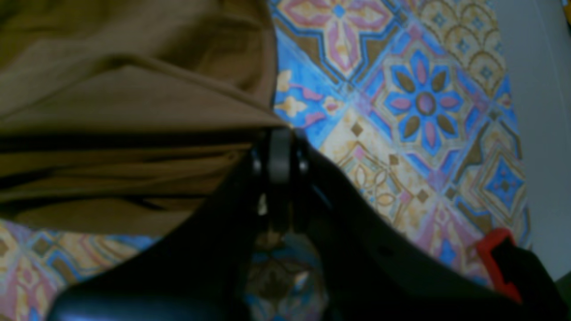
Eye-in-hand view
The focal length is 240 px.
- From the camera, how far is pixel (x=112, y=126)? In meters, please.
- 0.11 meters
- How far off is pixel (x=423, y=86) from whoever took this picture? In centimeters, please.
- 17 centimeters
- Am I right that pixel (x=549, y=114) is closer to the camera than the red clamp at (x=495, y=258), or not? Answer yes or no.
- no
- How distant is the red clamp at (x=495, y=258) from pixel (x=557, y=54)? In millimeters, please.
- 194 millimeters
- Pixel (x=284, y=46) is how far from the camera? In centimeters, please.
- 15 centimeters
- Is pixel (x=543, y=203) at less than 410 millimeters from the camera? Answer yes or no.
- yes
